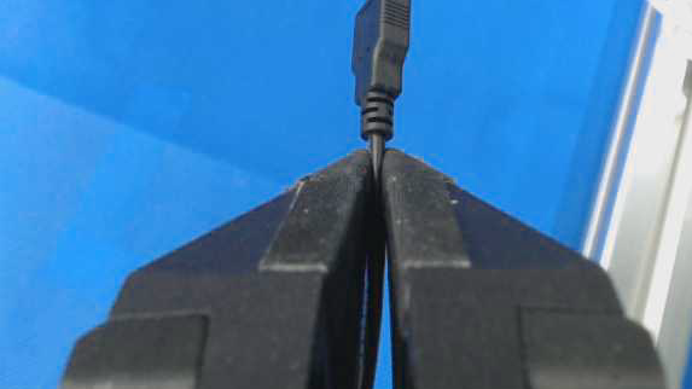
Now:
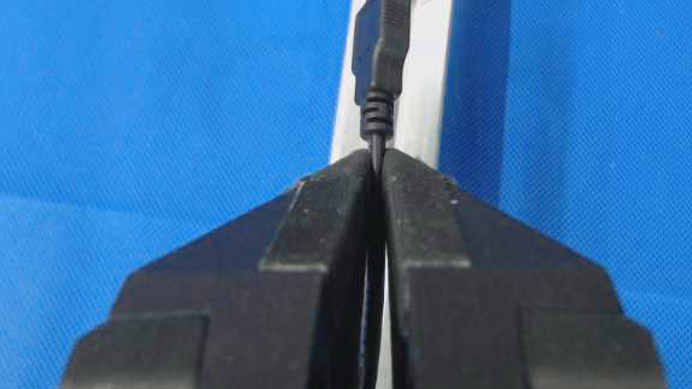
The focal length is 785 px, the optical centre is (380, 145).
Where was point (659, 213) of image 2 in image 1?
out of view
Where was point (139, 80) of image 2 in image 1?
[421, 110]
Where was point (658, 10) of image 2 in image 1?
out of view
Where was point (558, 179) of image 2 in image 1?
out of view
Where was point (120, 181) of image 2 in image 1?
hidden
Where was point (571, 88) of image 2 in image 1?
out of view
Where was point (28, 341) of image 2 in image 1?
hidden
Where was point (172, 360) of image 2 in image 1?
on the gripper
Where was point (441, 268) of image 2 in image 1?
on the gripper
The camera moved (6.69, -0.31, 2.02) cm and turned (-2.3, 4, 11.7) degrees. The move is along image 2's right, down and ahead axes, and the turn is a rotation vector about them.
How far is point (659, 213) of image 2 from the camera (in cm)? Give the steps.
Same point in image 1: out of view, so can't triangulate
Estimated depth ≈ 24.3 cm
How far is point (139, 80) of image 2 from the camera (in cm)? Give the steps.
Same point in image 1: (421, 110)
Lens distortion: small
With the camera's turn undone = (421, 110) rotated by (2.3, -4, -11.7) degrees = (355, 77)
Disparity in x = 355 - 139 = 216 px
Pixels from centre = 355 - 380 = -25 px
Depth = (focal length × move right - pixels from centre × move ahead) / disparity = (785 × 6.69 - (-25) × 2.02) / 216 = (5251.65 - (-50.5)) / 216 = 5302.15 / 216 = 24.5 cm
